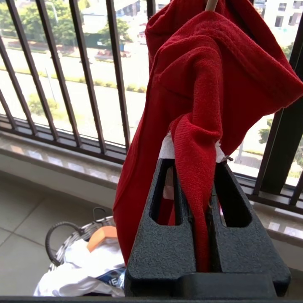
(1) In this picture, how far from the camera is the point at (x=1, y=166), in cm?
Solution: 146.8 centimeters
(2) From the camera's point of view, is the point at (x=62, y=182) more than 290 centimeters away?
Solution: no
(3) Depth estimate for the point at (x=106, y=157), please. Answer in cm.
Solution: 119.0 centimeters
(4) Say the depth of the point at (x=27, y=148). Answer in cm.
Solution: 135.1 centimeters
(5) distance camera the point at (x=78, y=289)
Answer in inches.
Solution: 27.9 inches
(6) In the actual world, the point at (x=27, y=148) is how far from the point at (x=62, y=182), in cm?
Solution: 24.9 centimeters
